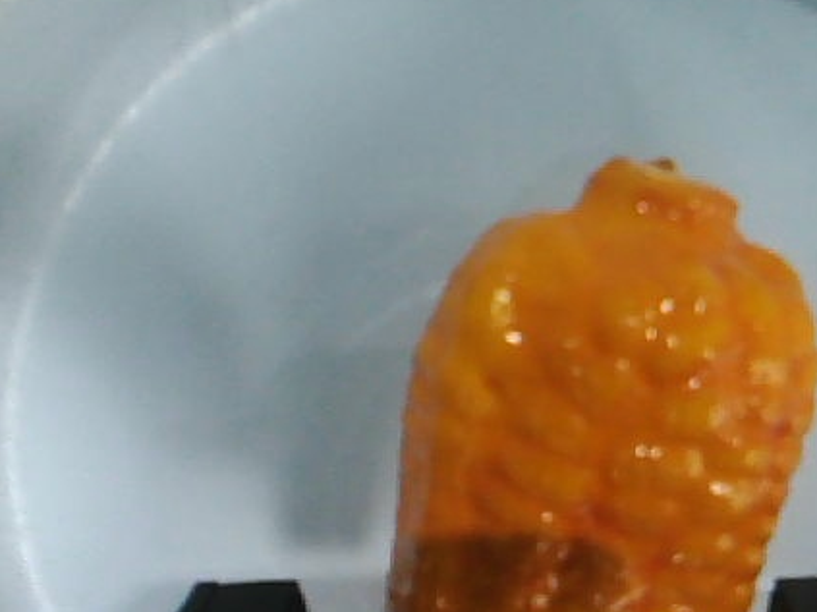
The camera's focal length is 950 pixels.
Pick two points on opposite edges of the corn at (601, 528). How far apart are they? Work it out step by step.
Real size ≈ 4.1 cm
Endpoints: (398, 510), (765, 544)
Apparent size = sqrt((765 - 398)^2 + (544 - 510)^2) = 369 px
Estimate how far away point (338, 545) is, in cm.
14.6
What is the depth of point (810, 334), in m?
0.101
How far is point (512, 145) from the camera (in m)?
0.129
